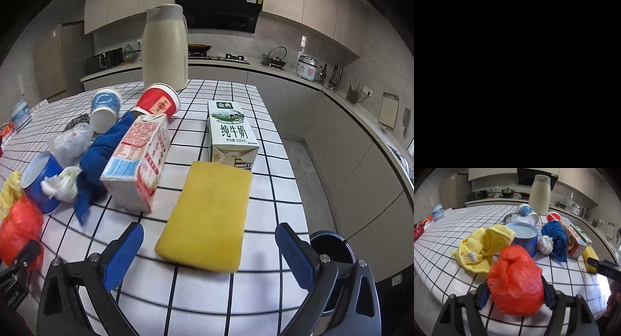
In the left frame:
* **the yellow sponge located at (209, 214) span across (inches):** 2.4
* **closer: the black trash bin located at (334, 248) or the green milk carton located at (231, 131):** green milk carton
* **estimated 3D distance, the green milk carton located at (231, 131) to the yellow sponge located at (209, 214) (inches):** 4.0
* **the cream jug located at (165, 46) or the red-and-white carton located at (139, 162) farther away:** cream jug
